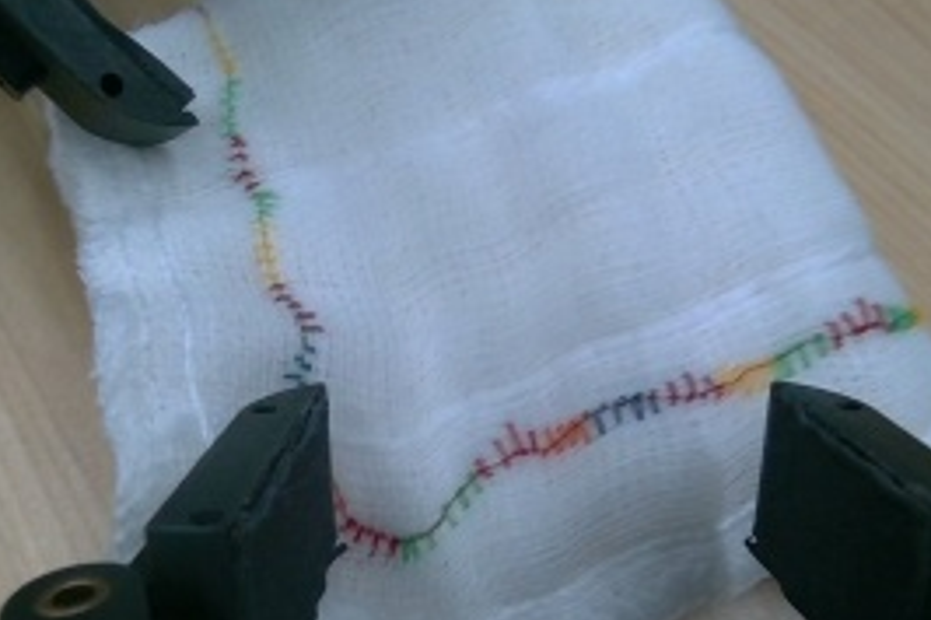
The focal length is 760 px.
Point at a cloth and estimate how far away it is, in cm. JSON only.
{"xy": [495, 215], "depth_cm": 12.2}
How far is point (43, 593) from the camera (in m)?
0.06
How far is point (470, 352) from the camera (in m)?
0.12
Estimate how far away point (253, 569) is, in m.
0.07
